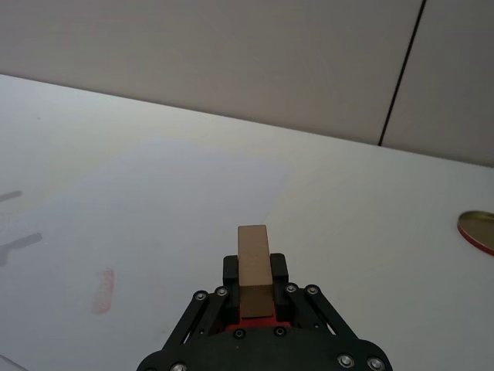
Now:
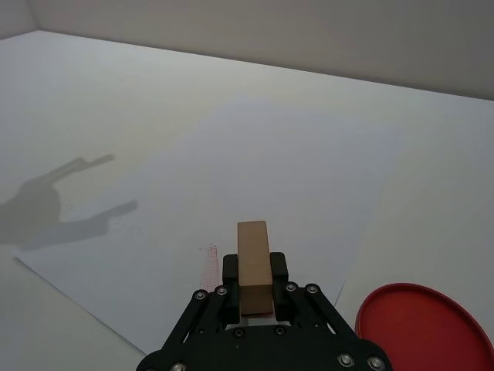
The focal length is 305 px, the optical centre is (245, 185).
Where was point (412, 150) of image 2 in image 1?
[294, 182]
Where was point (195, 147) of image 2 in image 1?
[107, 182]
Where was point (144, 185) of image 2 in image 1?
[52, 218]
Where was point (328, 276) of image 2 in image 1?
[212, 287]
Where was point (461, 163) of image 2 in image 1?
[330, 192]
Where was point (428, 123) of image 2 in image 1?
[310, 160]
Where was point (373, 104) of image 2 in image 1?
[269, 145]
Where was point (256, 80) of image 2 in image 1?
[172, 123]
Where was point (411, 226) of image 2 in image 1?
[284, 243]
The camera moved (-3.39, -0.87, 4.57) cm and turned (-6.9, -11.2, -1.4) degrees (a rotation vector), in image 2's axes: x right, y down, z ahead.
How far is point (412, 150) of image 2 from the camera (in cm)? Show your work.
Same point in image 1: (294, 182)
Lens distortion: small
Corrected for the turn = (294, 182) rotated by (6.9, 11.2, 1.4) degrees = (359, 146)
Disparity in x = 359 − 412 = -53 px
Pixels from centre = 359 − 245 = 114 px
Depth = (focal length × move right − pixels from centre × move ahead) ÷ disparity = (305 × (-3.39) − 114 × 4.57) ÷ (-53) = (-1033.95 − 520.98) ÷ (-53) = -1554.93 ÷ (-53) = 29.3 cm
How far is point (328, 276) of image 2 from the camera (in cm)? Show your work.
Same point in image 1: (212, 287)
Lens distortion: small
Corrected for the turn = (212, 287) rotated by (6.9, 11.2, 1.4) degrees = (270, 247)
Disparity in x = 270 − 328 = -58 px
Pixels from centre = 270 − 245 = 25 px
Depth = (focal length × move right − pixels from centre × move ahead) ÷ disparity = (305 × (-3.39) − 25 × 4.57) ÷ (-58) = (-1033.95 − 114.25) ÷ (-58) = -1148.2 ÷ (-58) = 19.8 cm
